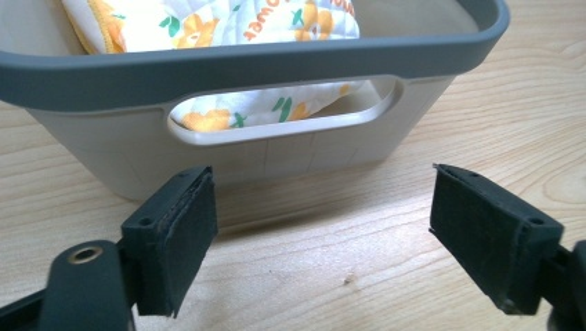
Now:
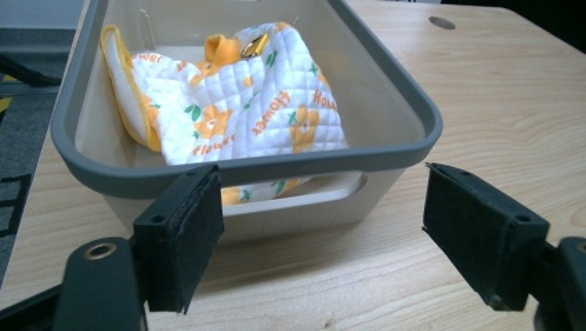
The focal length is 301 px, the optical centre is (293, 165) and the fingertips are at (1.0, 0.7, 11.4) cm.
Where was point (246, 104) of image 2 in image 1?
[236, 6]
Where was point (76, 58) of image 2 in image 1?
out of view
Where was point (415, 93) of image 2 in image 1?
out of view
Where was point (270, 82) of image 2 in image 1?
out of view
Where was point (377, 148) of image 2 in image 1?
[422, 39]
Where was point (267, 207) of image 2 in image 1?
[267, 133]
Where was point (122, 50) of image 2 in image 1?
out of view
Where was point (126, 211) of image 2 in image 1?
[70, 135]
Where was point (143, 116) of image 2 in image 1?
[100, 27]
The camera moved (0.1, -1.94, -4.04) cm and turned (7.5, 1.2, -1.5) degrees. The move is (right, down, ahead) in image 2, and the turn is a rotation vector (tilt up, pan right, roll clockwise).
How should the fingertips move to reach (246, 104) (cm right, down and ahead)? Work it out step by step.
Match in image 1: (236, 6)
Lens distortion: small
Corrected for the turn = (236, 6) rotated by (-7.5, -1.2, 1.5) degrees = (236, 51)
Disparity in y = 51 - 104 = -53 px
Pixels from centre = 51 - 165 = -114 px
Depth = (focal length · move down - pixels from centre · move ahead) / disparity = (301 · (-1.94) - (-114) · (-4.04)) / (-53) = (-583.94 - 460.56) / (-53) = -1044.5 / (-53) = 19.7 cm
Right of the camera = (x - centre x) · depth / focal length = (246 - 293) · 19.7 / 301 = -3.1 cm
Down from the camera = (y - centre y) · depth / focal length = (104 - 165) · 19.7 / 301 = -4.0 cm
Offset = (right, down, depth) - fingertips = (-3.1, -4.0, 19.7) - (1.0, 0.7, 11.4) = (-4.1, -4.7, 8.3) cm
Between the fingers? no
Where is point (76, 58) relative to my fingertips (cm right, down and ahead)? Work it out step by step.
Match in image 1: out of view, so can't triangulate
Depth ≈ 15.1 cm
Right of the camera ≈ -11.0 cm
Down from the camera ≈ -5.5 cm
Offset = (right, down, depth) - fingertips = (-11.0, -5.5, 15.1) - (1.0, 0.7, 11.4) = (-12.0, -6.2, 3.7) cm
Between the fingers? no
